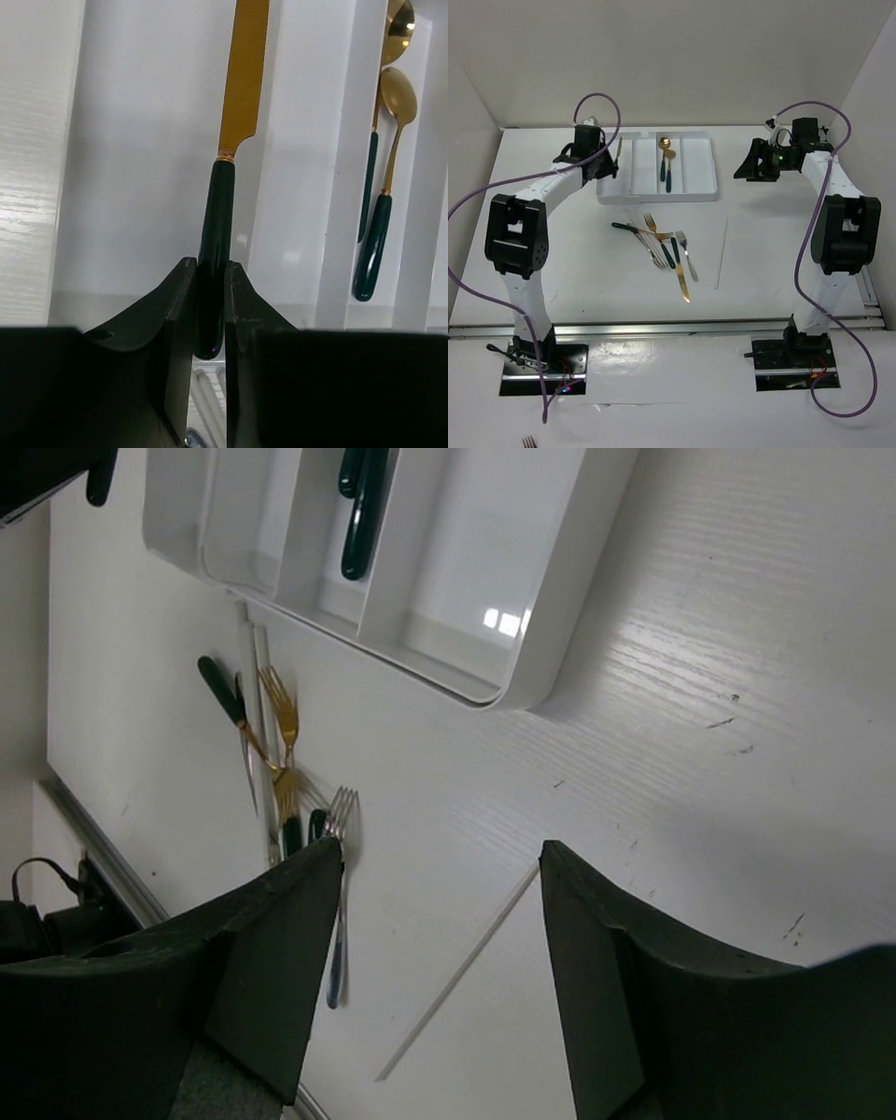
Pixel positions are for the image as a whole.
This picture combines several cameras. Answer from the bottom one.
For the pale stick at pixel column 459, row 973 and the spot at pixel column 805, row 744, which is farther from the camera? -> The pale stick at pixel column 459, row 973
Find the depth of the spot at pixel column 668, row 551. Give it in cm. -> About 22.9 centimeters
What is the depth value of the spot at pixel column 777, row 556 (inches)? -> About 8.1 inches
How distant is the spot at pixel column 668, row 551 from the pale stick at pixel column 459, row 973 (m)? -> About 0.250 meters
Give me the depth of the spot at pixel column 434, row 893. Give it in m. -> About 0.335 meters
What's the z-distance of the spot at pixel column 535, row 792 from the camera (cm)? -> About 28.3 centimeters
